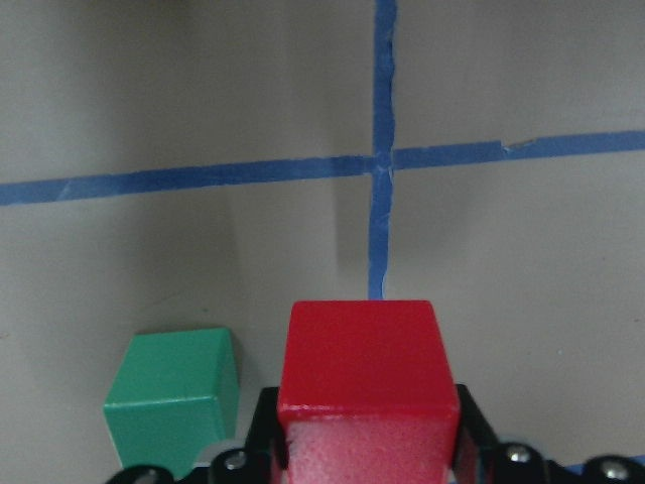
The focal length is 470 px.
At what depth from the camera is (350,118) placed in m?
0.201

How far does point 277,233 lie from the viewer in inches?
8.72

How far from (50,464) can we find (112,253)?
0.501ft

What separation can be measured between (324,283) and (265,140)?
3.07 inches

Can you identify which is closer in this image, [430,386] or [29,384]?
[430,386]

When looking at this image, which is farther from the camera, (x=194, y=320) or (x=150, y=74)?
(x=194, y=320)

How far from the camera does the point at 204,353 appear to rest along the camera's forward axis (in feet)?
0.735

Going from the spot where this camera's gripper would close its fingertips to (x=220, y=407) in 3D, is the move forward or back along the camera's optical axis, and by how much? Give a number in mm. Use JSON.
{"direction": "forward", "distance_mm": 44}

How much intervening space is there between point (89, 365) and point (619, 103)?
0.289 m

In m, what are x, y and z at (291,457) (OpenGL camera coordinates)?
(-0.010, -0.062, -0.136)

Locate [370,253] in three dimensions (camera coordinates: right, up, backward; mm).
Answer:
(22, -5, -232)

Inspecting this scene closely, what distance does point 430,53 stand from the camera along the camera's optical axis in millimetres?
192

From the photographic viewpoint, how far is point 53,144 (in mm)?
193

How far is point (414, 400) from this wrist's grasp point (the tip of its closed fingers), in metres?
0.035

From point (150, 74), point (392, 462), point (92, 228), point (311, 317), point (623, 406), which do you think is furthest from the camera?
point (623, 406)

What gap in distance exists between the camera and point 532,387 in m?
0.287

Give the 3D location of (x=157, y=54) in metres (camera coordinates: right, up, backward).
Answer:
(-0.065, 0.074, -0.182)

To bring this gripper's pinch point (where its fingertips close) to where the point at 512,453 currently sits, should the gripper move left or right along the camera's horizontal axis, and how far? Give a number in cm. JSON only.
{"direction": "right", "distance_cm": 3.2}

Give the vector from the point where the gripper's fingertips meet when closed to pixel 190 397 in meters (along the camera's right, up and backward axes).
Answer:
(-0.070, -0.008, -0.039)

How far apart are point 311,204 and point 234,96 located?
0.190 feet

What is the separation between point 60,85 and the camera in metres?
0.183

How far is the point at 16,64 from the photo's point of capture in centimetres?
17.8

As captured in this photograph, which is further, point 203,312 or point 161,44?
point 203,312

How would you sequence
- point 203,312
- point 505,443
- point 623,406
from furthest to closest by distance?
point 623,406
point 203,312
point 505,443

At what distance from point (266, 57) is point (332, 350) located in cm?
11.7

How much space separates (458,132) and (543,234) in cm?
7.4

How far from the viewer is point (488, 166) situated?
0.217 meters
